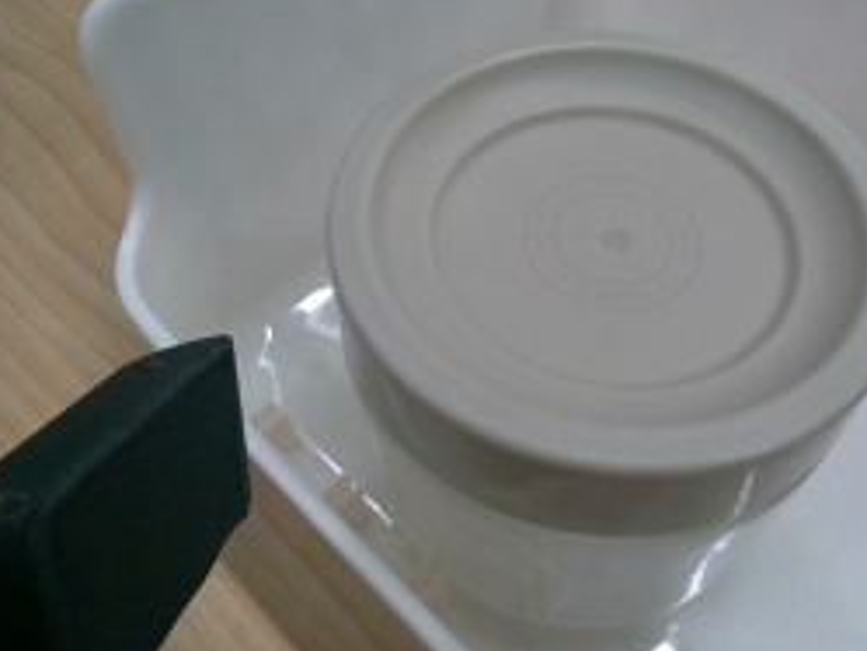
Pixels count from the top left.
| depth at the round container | 108 mm |
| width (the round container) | 73 mm |
